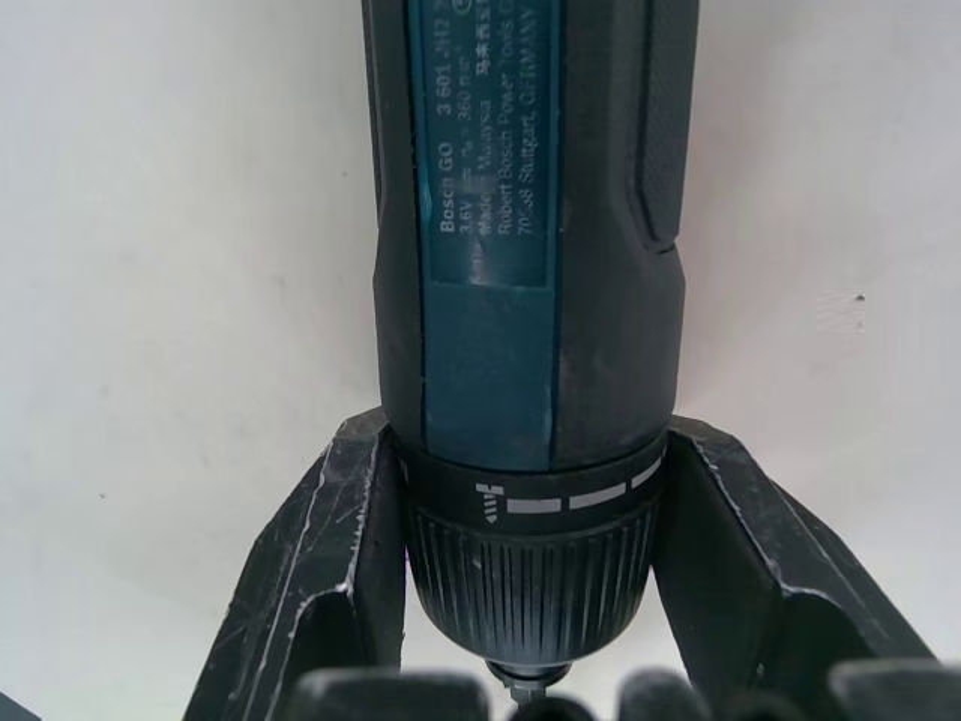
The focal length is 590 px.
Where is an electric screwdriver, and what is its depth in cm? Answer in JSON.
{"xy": [529, 119], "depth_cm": 5.9}
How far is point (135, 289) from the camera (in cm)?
9.8
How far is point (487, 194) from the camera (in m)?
0.061
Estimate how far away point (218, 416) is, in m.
0.108
